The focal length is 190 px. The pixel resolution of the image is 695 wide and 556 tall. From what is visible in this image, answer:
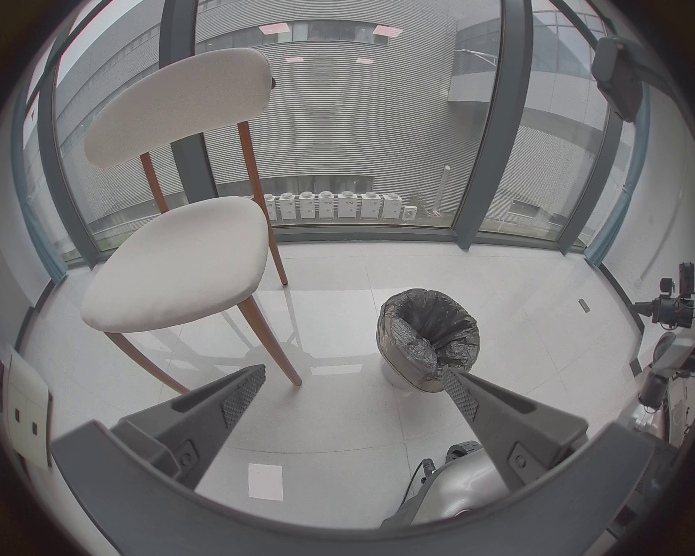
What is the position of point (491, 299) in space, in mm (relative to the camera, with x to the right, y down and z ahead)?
(685, 103, 770)

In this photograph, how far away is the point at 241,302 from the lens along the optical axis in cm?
23.5

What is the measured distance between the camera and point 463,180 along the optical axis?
0.860 meters

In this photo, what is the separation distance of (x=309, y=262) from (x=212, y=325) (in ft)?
1.586

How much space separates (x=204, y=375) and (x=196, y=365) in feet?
0.172

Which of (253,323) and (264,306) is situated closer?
(253,323)

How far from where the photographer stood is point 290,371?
0.416 meters

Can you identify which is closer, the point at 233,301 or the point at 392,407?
the point at 233,301

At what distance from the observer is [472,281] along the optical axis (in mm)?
847

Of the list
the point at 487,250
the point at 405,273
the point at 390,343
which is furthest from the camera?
the point at 487,250

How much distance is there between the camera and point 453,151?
752 millimetres

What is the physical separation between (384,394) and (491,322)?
1.828ft

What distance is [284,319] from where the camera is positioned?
0.649 m

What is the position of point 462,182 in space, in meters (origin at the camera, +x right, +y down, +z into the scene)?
(0.629, -0.521, 0.871)

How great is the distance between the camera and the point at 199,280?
20.2 centimetres

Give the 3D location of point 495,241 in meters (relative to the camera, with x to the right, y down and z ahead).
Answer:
(1.045, -0.257, 1.121)

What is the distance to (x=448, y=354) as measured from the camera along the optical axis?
0.394m

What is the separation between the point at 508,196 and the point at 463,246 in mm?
527

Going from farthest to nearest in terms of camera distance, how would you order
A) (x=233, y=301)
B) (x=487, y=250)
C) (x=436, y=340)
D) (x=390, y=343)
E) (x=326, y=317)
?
(x=487, y=250), (x=326, y=317), (x=436, y=340), (x=390, y=343), (x=233, y=301)

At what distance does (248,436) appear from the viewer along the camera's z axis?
37.6cm

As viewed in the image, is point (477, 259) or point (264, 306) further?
point (477, 259)

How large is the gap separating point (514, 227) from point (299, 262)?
1.560m

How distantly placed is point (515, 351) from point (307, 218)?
1.128 meters
